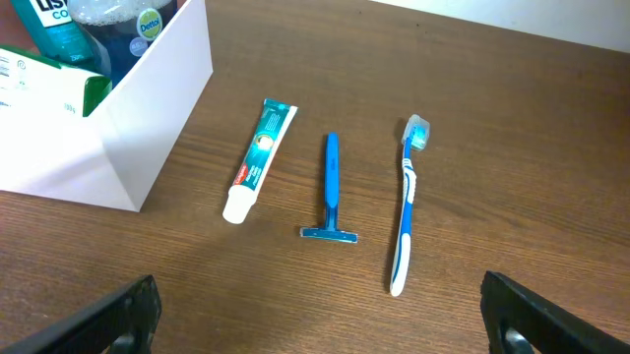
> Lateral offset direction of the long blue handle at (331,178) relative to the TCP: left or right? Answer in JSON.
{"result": "right"}
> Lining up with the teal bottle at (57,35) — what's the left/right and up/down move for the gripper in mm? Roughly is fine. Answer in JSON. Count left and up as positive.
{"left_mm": 207, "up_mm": 68}
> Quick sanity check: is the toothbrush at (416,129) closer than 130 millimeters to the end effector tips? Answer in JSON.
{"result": false}
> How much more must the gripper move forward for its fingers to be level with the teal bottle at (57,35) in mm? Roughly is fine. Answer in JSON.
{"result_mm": 205}
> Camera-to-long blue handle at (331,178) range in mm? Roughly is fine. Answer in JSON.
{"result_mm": 264}
